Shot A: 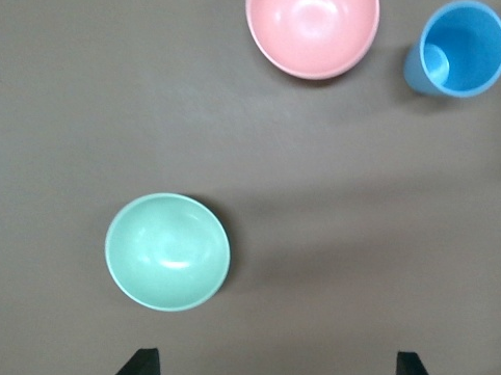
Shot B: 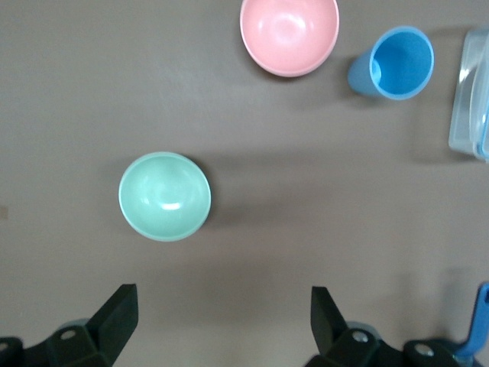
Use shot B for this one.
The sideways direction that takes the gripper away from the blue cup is left.
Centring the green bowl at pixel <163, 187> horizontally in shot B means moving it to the right.
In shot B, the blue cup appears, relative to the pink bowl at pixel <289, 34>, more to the right.
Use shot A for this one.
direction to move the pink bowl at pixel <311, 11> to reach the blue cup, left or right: right
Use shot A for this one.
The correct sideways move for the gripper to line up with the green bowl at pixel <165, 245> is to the left.
